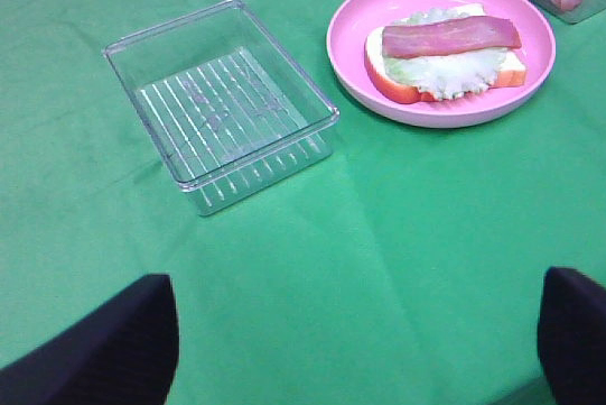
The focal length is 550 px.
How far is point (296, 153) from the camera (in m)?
0.44
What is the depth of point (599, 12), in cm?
58.2
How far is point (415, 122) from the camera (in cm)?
46.5
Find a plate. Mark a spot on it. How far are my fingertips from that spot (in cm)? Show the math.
Where the fingertips would meet: at (355, 309), depth ≈ 12.1 cm
Plate: at (387, 0), depth ≈ 57.5 cm
Forward = object depth - fingertip depth = 57.5 - 12.1 = 45.4 cm
Right of the fingertips ≈ 3.2 cm
Down from the fingertips ≈ -20.1 cm
Straight-line distance = √(forward² + right² + down²) = √(45.4² + 3.2² + (-20.1)²) = 49.8 cm
